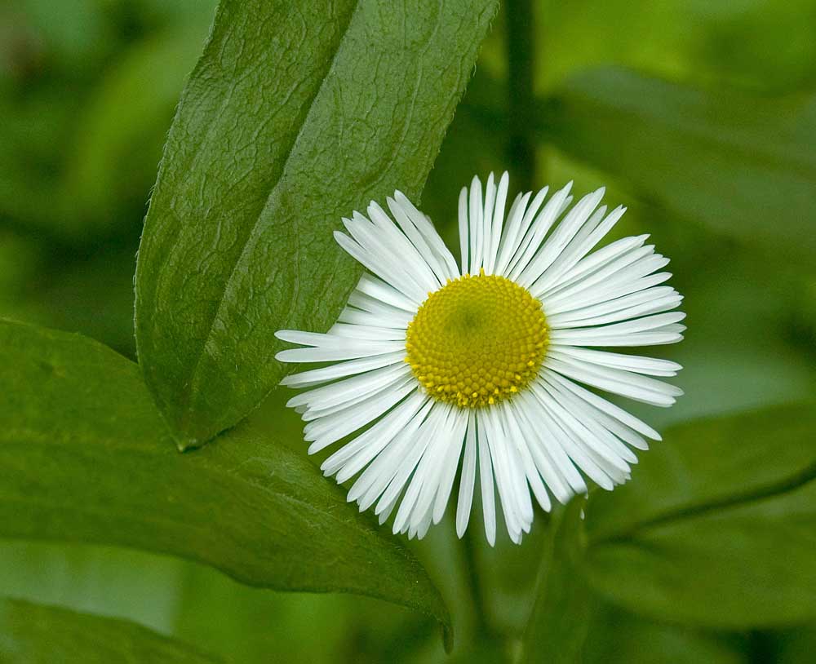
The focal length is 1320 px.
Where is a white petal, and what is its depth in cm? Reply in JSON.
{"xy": [466, 477], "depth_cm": 5.2}
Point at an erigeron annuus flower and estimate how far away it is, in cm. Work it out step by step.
Location: (485, 359)
Edges: (309, 447), (665, 264)
Span in the image = √((665 − 309)² + (447 − 264)²) = 400 px
Real span ≈ 1.6 cm
Distance = focal length × real span / span in the image = 1320 × 1.6 / 400 = 5.3 cm
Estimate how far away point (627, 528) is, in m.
0.066
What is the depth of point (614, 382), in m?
0.053
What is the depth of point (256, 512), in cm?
4.8
